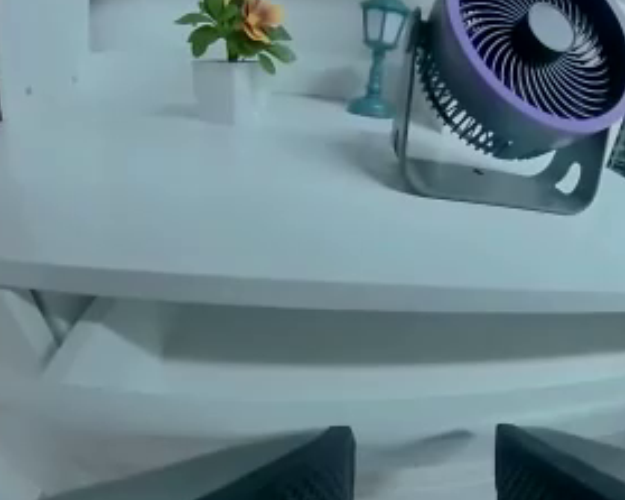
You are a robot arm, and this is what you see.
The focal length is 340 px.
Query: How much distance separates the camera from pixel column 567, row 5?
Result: Looks like 17.0 centimeters.
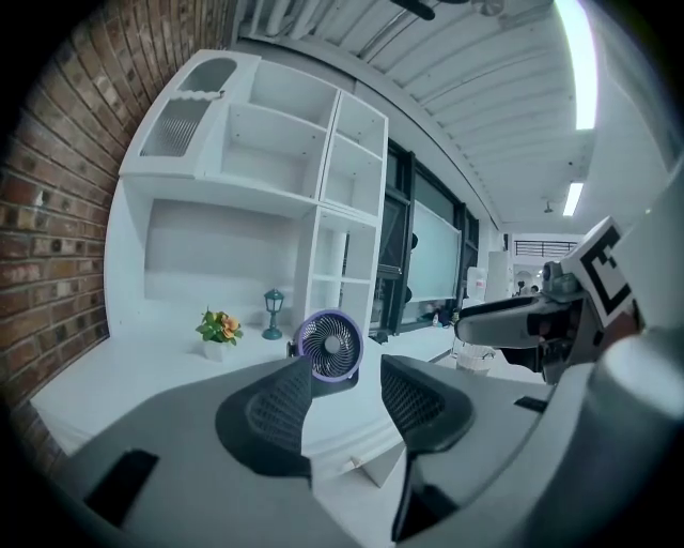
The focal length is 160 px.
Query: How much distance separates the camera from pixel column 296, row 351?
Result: Looks like 29.7 centimeters.
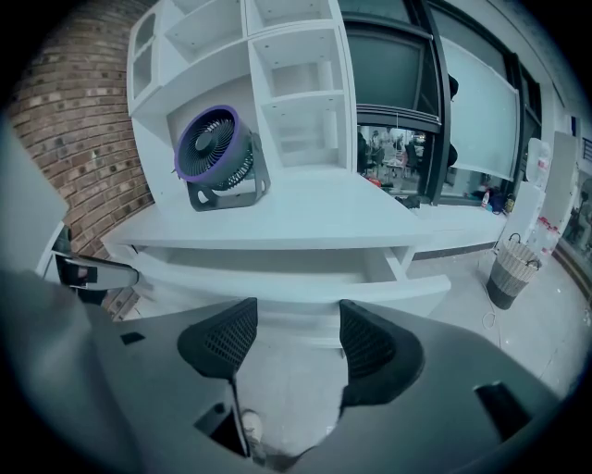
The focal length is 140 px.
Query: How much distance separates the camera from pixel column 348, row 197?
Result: Looks like 22.8 centimeters.
